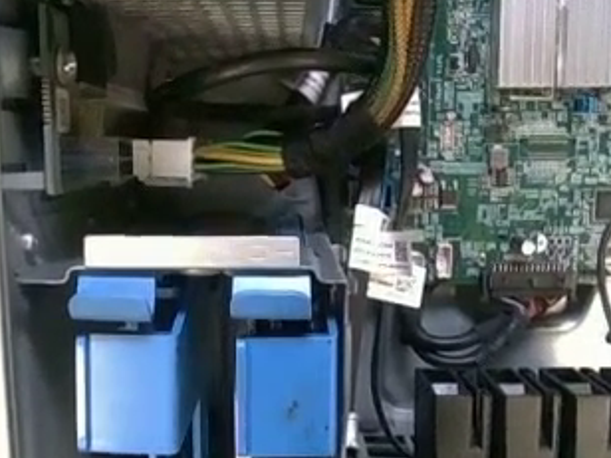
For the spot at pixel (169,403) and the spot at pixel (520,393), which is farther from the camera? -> spot at pixel (520,393)
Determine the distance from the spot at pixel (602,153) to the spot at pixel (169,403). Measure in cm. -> 20.4
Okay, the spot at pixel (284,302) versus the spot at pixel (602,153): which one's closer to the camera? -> spot at pixel (284,302)
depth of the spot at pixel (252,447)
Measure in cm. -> 16.4
